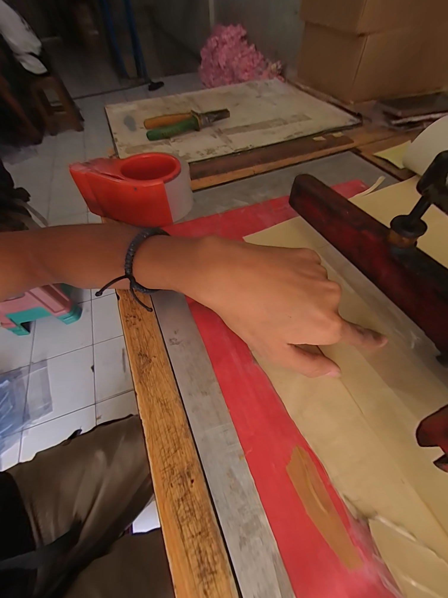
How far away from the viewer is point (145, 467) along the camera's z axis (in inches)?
16.60

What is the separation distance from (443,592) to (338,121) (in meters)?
0.651

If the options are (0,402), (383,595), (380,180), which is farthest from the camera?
(0,402)

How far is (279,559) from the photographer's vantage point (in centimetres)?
13.3

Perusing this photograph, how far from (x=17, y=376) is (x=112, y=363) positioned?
46.4cm

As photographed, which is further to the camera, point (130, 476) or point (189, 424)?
point (130, 476)

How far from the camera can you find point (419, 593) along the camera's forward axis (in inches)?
4.72

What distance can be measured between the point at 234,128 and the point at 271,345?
19.92 inches

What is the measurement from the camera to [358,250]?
0.667ft

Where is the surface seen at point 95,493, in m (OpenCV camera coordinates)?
(-0.207, 0.314, 0.369)

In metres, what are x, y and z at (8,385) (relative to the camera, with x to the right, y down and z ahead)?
(-1.012, 0.406, 1.070)

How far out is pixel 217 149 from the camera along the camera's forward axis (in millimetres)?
427

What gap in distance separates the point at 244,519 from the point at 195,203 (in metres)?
0.348

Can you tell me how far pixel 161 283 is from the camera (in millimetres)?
182

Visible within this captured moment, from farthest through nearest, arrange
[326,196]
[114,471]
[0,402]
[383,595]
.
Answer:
[0,402], [114,471], [326,196], [383,595]

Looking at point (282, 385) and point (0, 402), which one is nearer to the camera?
point (282, 385)

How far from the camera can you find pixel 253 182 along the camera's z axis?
0.366 metres

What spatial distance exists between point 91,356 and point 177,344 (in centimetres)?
113.8

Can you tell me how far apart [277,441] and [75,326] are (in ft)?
4.436

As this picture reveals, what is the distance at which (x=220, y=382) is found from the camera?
0.190 meters

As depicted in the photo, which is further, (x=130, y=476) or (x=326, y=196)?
(x=130, y=476)

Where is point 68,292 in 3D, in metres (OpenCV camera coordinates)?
(-0.845, -0.035, 1.243)

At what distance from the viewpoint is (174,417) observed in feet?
0.593
